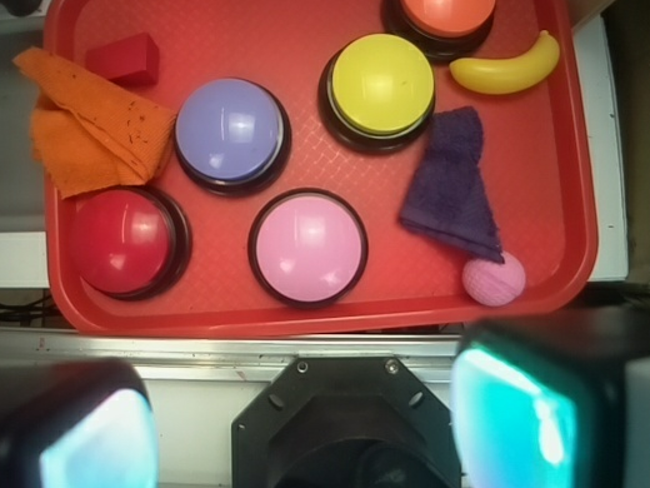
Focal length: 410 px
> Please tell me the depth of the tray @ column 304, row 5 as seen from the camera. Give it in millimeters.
319
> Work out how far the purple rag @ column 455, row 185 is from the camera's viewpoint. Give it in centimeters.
29.4
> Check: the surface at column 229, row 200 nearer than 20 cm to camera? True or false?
False.
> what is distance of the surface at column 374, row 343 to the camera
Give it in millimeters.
295
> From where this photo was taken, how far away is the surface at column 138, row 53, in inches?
11.3
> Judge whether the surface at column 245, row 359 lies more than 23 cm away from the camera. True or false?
True.
